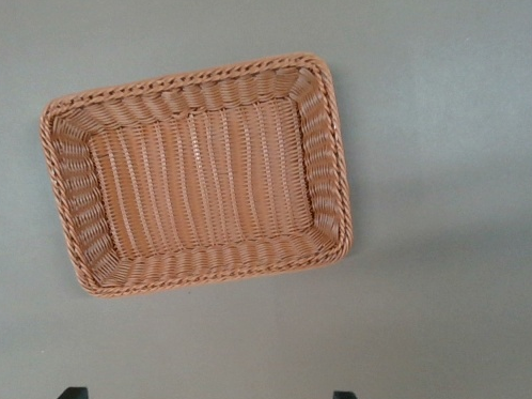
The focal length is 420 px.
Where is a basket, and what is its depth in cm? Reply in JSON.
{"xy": [202, 177], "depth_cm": 54.2}
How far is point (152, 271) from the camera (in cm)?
54.0
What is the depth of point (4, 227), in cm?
56.8
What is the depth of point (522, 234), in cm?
54.8
